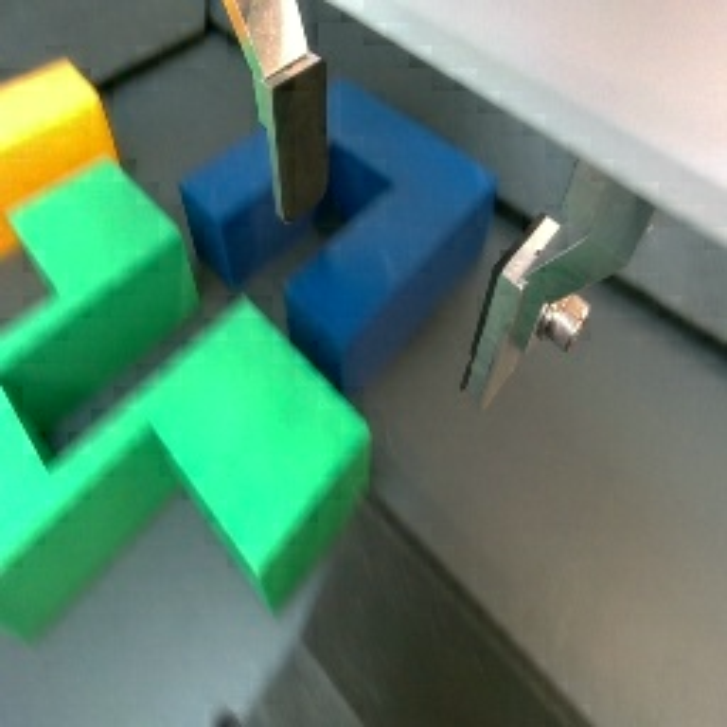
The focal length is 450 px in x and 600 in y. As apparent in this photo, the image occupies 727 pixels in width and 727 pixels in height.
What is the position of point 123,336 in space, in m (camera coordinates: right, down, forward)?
(-0.092, -0.009, 0.175)

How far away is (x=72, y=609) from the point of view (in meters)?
0.138

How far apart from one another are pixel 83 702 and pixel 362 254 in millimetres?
140

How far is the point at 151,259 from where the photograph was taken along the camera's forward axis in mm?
171

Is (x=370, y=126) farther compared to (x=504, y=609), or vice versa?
(x=370, y=126)

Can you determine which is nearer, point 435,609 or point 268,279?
point 435,609

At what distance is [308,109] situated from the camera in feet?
0.496

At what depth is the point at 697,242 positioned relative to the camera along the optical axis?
0.611 feet

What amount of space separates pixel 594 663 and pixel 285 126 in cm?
15.9

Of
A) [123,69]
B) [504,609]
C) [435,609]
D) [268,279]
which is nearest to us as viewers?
[435,609]

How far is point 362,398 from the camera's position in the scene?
6.93 inches

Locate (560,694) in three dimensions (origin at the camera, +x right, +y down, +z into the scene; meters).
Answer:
(0.046, 0.054, 0.097)

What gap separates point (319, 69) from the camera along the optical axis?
14.9 centimetres

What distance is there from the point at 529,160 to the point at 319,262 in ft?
0.396

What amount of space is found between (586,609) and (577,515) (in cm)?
2.4

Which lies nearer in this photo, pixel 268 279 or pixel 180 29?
pixel 268 279

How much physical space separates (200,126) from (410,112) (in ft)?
0.414

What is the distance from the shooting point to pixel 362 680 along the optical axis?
0.386ft

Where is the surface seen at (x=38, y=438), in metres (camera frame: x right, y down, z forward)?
(-0.107, 0.018, 0.149)

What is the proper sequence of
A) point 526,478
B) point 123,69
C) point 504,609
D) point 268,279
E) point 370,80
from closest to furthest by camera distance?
point 504,609 → point 526,478 → point 268,279 → point 370,80 → point 123,69

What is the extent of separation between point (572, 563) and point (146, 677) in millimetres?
136

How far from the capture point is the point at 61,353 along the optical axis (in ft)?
0.520

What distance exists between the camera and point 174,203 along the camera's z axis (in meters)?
0.233
